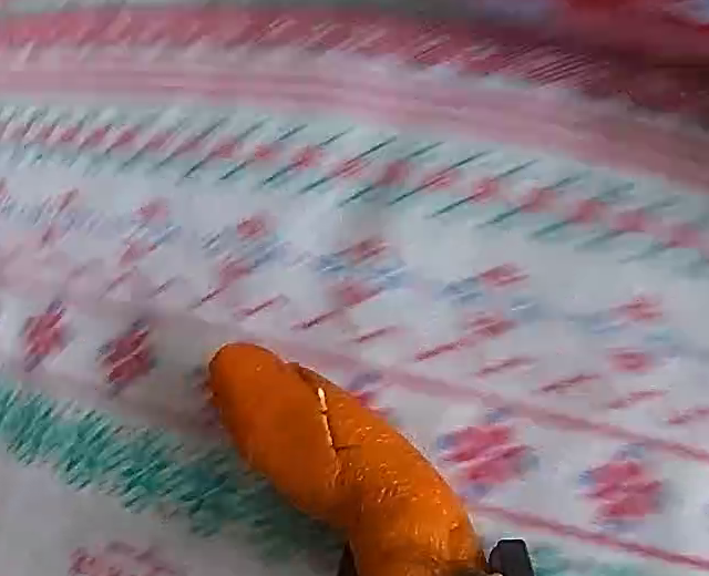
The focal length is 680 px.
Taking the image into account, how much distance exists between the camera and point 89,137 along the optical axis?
182mm

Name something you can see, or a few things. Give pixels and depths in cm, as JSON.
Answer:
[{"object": "orange peel", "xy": [353, 475], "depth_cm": 11.2}]

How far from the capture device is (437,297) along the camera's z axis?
14.1 cm

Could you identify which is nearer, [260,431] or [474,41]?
[260,431]

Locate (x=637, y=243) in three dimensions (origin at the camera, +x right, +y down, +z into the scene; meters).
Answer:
(0.059, -0.011, 0.136)

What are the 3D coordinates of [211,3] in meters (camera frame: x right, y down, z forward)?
(-0.044, -0.086, 0.191)

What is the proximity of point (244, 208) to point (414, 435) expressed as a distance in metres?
0.067

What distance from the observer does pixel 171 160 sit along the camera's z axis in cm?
17.1

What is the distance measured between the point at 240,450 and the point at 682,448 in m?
0.084

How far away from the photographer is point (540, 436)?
0.413 ft

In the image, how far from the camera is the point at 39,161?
18.5 centimetres

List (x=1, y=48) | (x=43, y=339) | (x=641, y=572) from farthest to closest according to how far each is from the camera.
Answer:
1. (x=1, y=48)
2. (x=43, y=339)
3. (x=641, y=572)

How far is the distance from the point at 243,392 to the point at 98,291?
60 mm

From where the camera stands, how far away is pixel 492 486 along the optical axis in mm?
124

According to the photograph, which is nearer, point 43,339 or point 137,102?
point 43,339

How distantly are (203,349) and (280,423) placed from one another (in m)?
0.037

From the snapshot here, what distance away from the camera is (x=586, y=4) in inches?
4.94

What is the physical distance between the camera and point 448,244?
14.5 centimetres
